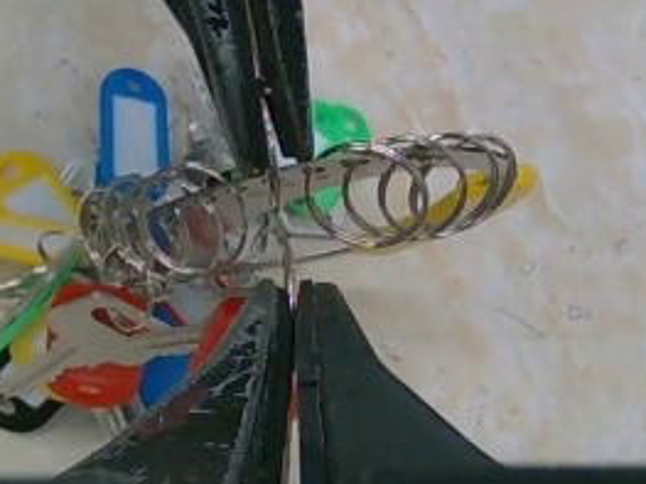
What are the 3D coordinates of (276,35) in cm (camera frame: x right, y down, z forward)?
(-0.7, -3.3, 15.4)

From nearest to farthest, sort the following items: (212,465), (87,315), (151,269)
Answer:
(212,465) < (151,269) < (87,315)

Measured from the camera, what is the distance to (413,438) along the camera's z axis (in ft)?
0.288

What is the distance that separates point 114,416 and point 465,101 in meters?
0.180

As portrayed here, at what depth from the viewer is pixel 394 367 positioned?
1.037 ft

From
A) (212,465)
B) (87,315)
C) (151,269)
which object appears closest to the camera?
(212,465)

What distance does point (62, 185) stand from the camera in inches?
11.38

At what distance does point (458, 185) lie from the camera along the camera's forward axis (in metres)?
0.175

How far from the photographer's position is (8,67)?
0.971 feet

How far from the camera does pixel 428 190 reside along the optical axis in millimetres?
173

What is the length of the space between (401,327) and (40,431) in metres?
0.120

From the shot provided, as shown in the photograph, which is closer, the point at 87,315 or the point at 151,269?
the point at 151,269

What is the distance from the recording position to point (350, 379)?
0.104 m

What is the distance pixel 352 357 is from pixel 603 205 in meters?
0.288

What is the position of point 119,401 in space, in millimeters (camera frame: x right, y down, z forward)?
(-48, 37, 231)

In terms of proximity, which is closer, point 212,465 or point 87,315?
point 212,465

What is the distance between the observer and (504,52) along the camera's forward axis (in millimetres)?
383

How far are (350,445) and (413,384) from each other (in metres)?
0.235

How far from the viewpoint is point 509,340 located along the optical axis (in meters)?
0.338

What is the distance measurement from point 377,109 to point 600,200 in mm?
99

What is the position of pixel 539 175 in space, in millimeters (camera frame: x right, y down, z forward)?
(82, -26, 365)

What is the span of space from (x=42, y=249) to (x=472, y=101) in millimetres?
174
